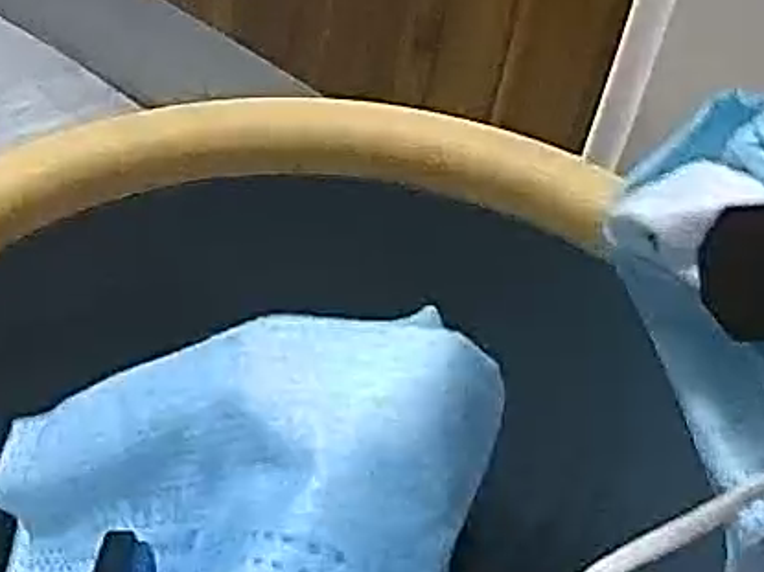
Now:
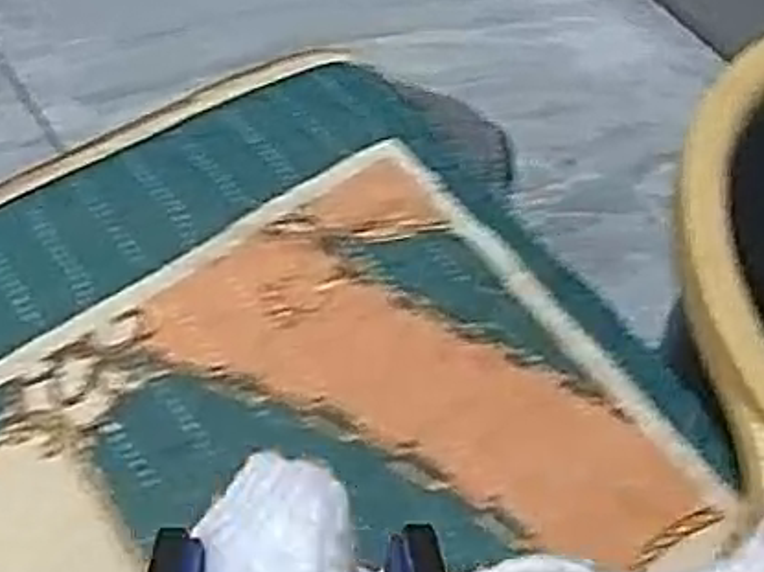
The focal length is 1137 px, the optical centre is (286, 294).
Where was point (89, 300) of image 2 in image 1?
out of view
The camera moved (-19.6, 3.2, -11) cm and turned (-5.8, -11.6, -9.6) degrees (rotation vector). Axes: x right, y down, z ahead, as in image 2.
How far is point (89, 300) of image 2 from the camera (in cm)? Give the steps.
Same point in image 1: out of view, so can't triangulate
Depth by eye: about 33.3 cm
